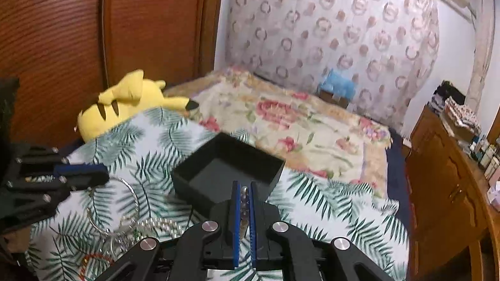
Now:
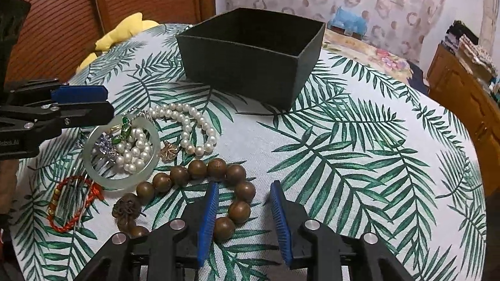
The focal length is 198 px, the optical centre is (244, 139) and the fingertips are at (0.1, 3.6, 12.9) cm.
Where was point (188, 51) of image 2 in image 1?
[177, 184]
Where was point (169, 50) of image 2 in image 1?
[163, 154]
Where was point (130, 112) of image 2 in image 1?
[135, 215]
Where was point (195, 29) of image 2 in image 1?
[183, 166]
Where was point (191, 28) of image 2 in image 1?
[180, 164]
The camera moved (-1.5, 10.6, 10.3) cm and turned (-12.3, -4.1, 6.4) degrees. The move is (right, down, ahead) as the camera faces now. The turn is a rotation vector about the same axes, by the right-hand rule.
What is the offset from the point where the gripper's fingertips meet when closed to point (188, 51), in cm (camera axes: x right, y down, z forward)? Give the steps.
Match in image 1: (177, 184)
Lens distortion: too large to triangulate
Depth ~ 18.3 cm
Right of the camera ~ -5.7 cm
Down from the camera ~ -9.0 cm
Offset = (right, down, depth) - fingertips = (-5.7, -9.0, 18.3) - (0.1, 3.6, 12.9) = (-5.8, -12.6, 5.4) cm
Between the fingers? no
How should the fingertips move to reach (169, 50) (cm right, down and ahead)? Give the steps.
Match in image 1: (163, 154)
Lens distortion: too large to triangulate
Depth ~ 27.5 cm
Right of the camera ~ -11.9 cm
Down from the camera ~ -14.0 cm
Offset = (right, down, depth) - fingertips = (-11.9, -14.0, 27.5) - (0.1, 3.6, 12.9) = (-12.0, -17.6, 14.6) cm
Between the fingers? no
